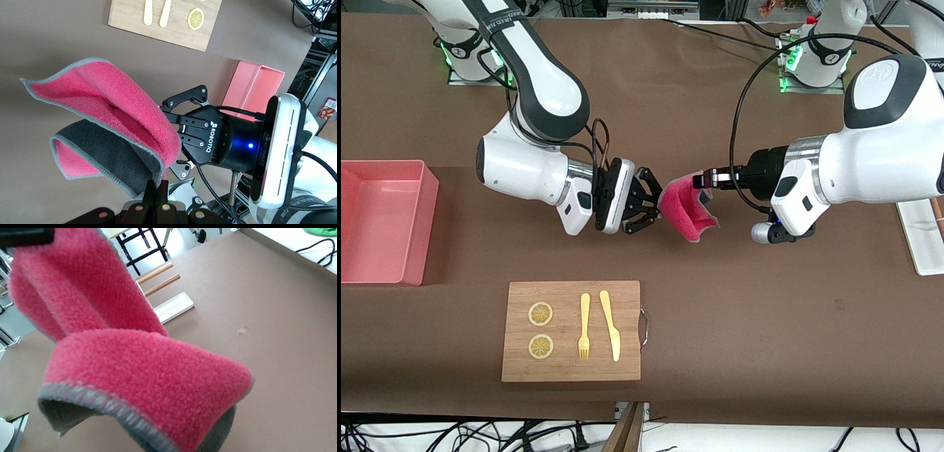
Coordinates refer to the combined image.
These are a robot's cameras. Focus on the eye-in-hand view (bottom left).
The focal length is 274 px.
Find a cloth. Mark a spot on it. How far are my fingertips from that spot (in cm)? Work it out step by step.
Where the fingertips would meet: pixel (180, 446), depth ≈ 16.4 cm
Cloth: pixel (141, 378), depth ≈ 10.9 cm
Ahead = object depth - fingertip depth = 10.9 - 16.4 = -5.5 cm
Right of the fingertips ≈ -1.2 cm
Down from the fingertips ≈ -4.7 cm
Straight-line distance = √(ahead² + right² + down²) = √((-5.5)² + (-1.2)² + (-4.7)²) = 7.3 cm
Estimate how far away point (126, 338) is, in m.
0.115
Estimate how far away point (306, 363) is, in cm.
53.2
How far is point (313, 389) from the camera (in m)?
0.485
